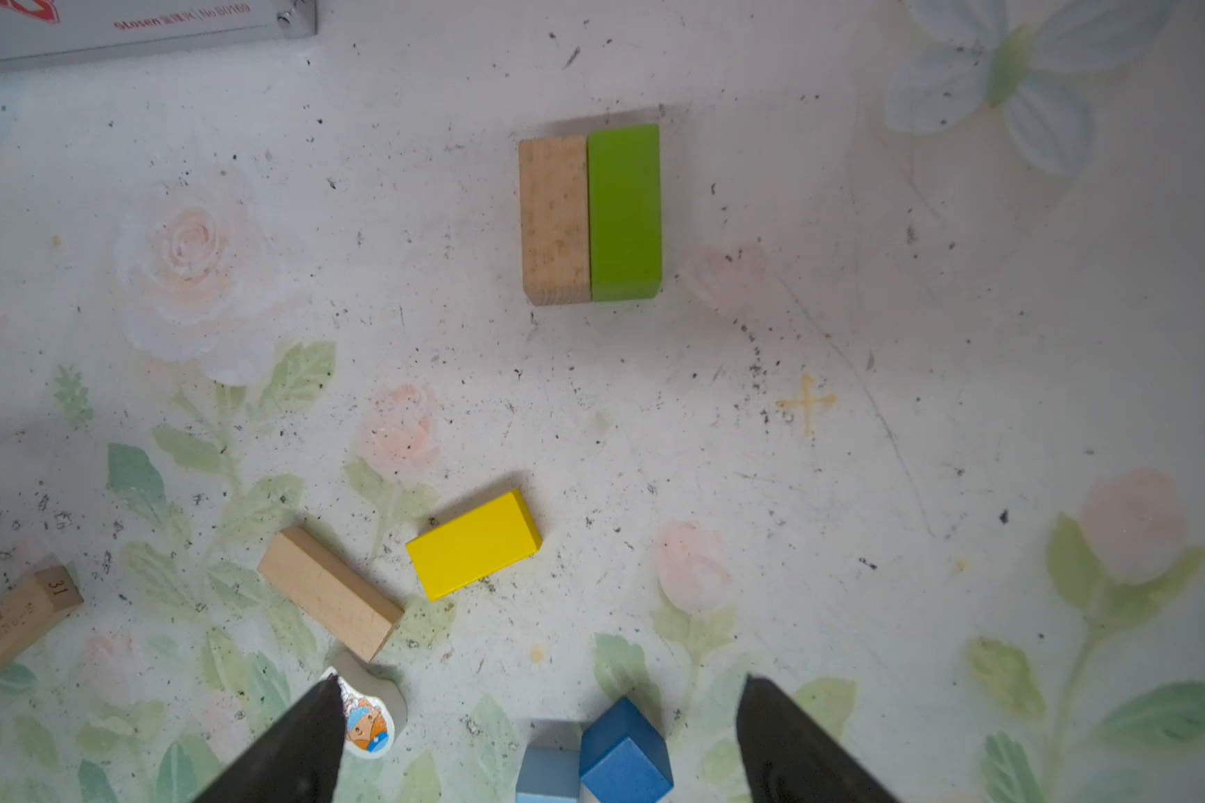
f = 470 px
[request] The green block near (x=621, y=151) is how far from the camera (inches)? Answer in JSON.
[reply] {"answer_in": 7.6}
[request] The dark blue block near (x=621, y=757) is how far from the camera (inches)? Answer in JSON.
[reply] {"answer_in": 8.0}
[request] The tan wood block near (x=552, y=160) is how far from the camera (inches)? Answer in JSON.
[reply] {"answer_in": 7.7}
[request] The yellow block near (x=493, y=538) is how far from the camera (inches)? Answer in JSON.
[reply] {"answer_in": 8.8}
